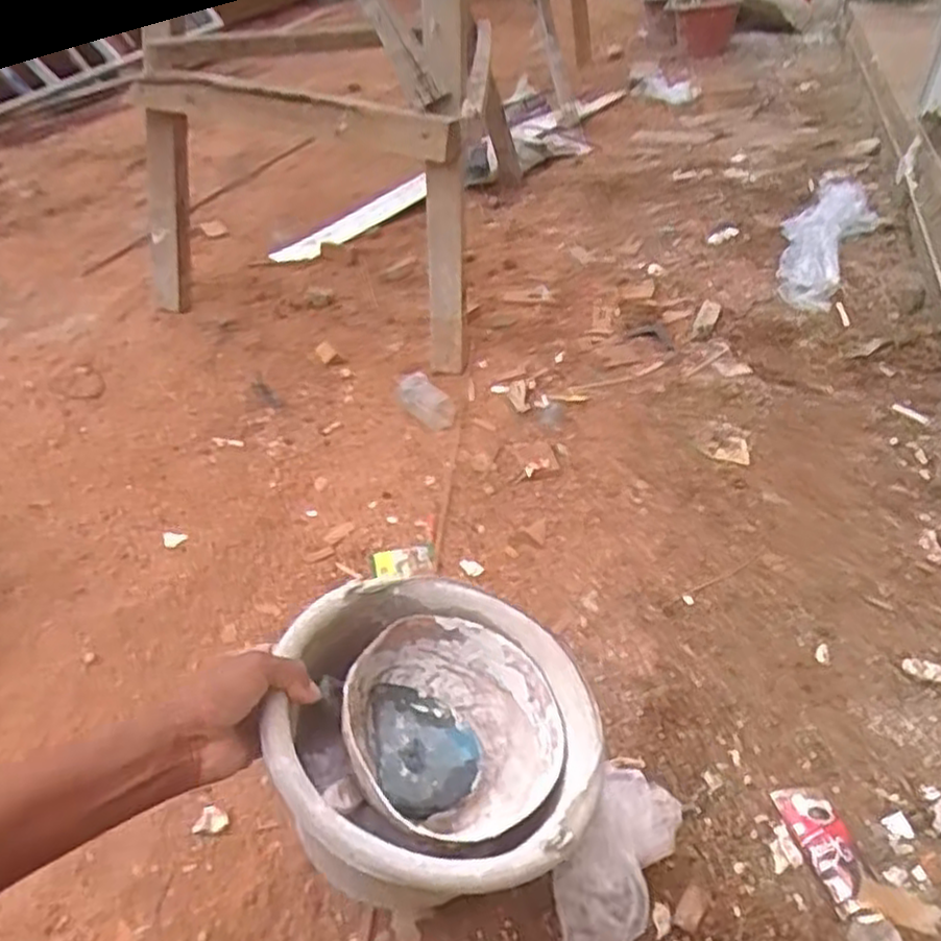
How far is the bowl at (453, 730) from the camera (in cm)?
63.0
